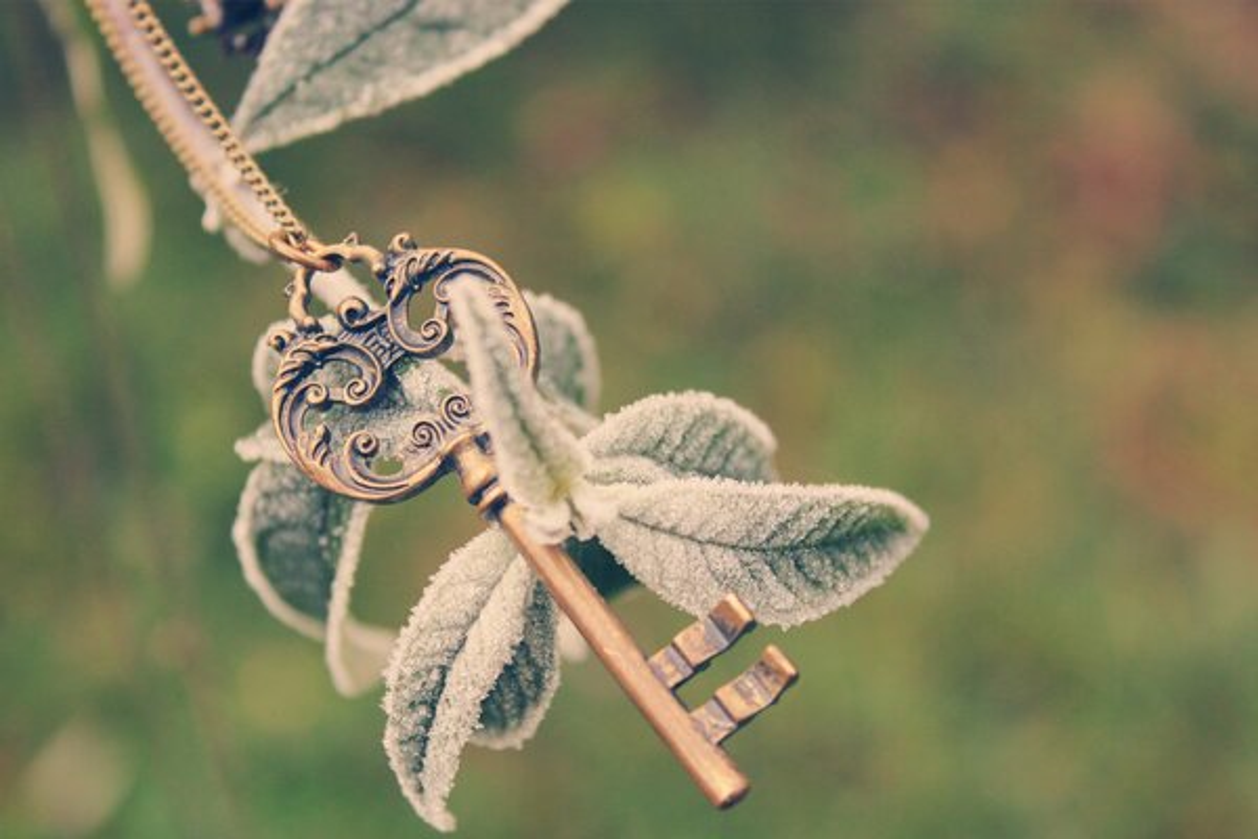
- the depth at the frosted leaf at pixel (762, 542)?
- Somewhere near 0.229 m.
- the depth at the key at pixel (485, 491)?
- Somewhere near 0.222 m.
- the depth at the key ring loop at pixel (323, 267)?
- Somewhere near 0.244 m.
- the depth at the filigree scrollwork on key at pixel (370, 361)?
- Somewhere near 0.235 m.
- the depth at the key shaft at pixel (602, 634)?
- Somewhere near 0.211 m.
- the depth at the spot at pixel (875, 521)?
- Somewhere near 0.234 m.
